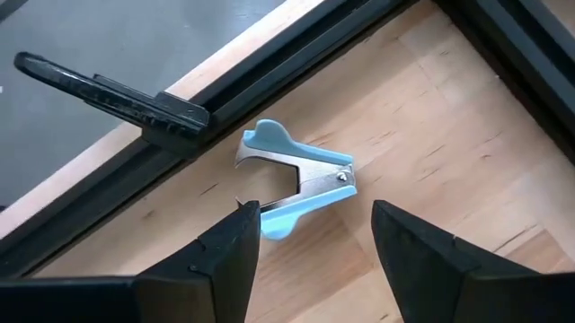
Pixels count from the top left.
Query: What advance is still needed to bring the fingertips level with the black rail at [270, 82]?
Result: 4.4 centimetres
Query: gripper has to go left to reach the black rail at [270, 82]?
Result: Yes
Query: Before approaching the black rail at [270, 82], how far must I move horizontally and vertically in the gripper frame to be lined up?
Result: 2.1 centimetres to the left, then 4.2 centimetres up
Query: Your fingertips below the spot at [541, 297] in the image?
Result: No
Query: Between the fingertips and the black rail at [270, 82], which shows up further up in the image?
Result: The black rail at [270, 82]
